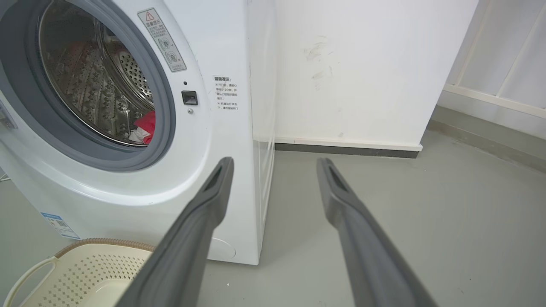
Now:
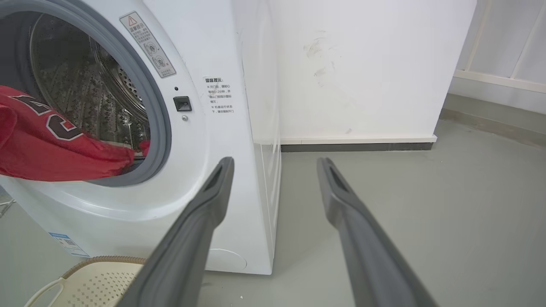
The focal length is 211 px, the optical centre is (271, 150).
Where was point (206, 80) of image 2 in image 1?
[215, 78]
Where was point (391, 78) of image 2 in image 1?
[385, 87]
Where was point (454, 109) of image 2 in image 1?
[441, 121]
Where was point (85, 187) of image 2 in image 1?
[83, 170]
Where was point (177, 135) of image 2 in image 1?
[181, 127]
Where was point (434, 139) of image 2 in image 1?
[420, 148]
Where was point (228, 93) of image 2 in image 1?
[235, 91]
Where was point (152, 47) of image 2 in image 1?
[165, 43]
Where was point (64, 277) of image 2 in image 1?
[56, 256]
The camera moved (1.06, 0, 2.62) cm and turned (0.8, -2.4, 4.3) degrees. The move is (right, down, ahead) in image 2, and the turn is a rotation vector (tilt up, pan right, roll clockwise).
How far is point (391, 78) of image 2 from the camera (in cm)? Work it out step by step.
In image 1: (385, 87)
Lens distortion: small
Without the rotation = (385, 87) rotated by (-0.8, 2.4, -4.3) degrees = (391, 80)
Parallax in y = 80 − 78 = 2 px, too small to triangulate
Depth by eye ≈ 80.4 cm
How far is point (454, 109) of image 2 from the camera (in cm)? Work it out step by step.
In image 1: (441, 121)
Lens distortion: too large to triangulate
Depth by eye ≈ 114.4 cm
